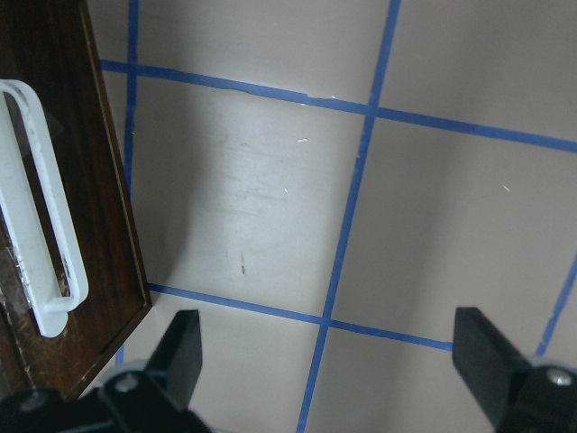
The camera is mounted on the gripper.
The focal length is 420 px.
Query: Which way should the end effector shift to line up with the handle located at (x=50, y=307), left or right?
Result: left
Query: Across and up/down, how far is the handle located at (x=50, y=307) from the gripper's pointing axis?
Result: 19 cm to the left and 6 cm down
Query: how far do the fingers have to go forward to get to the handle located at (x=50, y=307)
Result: 14 cm
